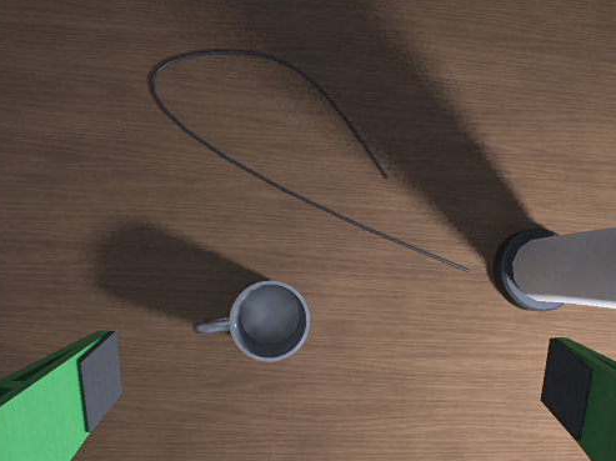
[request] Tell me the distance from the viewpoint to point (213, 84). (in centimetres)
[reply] Roughly 47.1 centimetres.
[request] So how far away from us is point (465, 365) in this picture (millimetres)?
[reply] Roughly 453 millimetres.
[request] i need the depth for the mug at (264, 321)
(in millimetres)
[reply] Roughly 438 millimetres.
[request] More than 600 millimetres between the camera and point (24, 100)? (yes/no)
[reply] No.
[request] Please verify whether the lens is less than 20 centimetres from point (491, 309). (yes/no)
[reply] No.
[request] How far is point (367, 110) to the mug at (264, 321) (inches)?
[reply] Roughly 10.1 inches.
